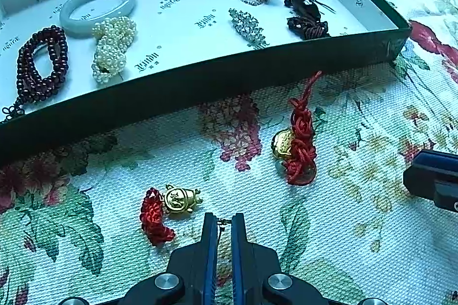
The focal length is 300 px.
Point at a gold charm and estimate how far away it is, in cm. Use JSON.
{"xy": [171, 205], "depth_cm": 14.2}
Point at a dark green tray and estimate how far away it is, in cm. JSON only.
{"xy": [136, 112], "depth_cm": 16.4}
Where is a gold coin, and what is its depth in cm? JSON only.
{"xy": [296, 139], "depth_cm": 15.6}
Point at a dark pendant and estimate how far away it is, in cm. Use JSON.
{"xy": [305, 16], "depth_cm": 22.0}
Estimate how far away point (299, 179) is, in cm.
15.4
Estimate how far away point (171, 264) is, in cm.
9.0
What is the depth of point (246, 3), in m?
0.23
